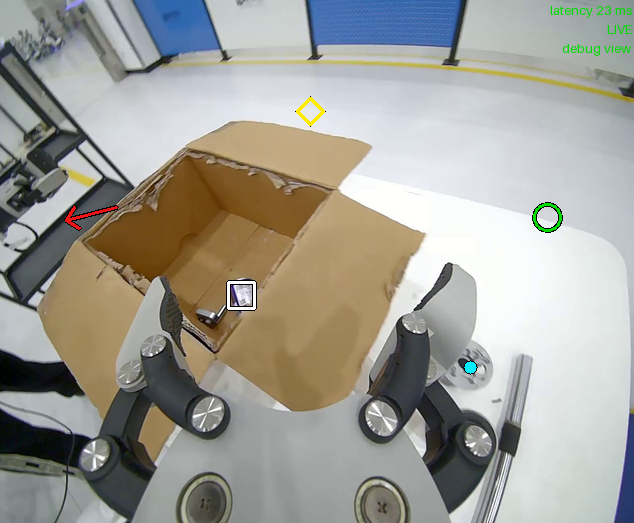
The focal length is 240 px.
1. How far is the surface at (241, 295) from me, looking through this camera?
0.368 m
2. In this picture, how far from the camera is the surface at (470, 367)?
0.268 m
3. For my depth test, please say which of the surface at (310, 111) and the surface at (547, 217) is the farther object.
the surface at (310, 111)
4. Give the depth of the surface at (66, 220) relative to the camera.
1.278 m
